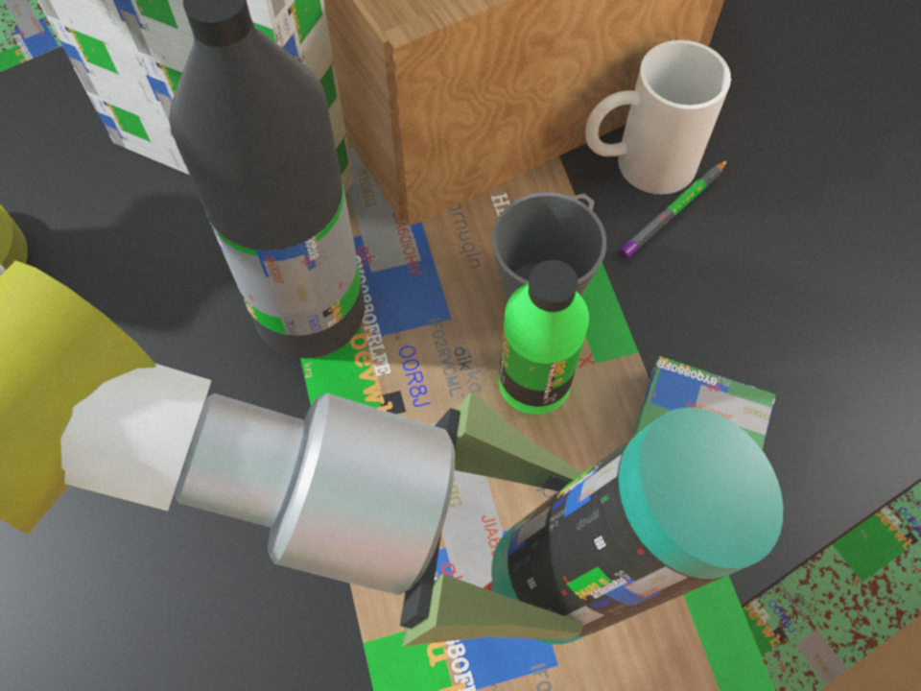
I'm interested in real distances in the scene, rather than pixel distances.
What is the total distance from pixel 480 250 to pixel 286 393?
19.5cm

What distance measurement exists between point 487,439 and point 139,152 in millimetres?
506

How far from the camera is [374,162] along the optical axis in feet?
2.42

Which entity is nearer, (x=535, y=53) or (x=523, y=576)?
(x=523, y=576)

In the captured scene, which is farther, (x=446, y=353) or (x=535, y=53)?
(x=446, y=353)

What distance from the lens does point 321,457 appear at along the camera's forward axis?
1.192ft

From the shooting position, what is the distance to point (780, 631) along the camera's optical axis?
149.0 cm

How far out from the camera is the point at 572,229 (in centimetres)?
68.7

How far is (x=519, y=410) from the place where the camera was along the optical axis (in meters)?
0.68

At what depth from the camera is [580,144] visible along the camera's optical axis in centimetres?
78.4

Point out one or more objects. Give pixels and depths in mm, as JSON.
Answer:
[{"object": "bottle", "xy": [645, 524], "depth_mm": 336}]

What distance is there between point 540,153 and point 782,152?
8.40 inches

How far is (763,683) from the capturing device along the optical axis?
59.1cm

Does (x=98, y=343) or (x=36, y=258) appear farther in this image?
(x=36, y=258)

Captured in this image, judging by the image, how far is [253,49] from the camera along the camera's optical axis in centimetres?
45.5

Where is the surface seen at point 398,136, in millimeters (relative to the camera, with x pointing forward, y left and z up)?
(652, 45, 151)

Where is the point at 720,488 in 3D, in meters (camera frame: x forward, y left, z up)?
(0.349, -0.101, -0.055)

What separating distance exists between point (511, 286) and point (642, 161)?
6.83 inches
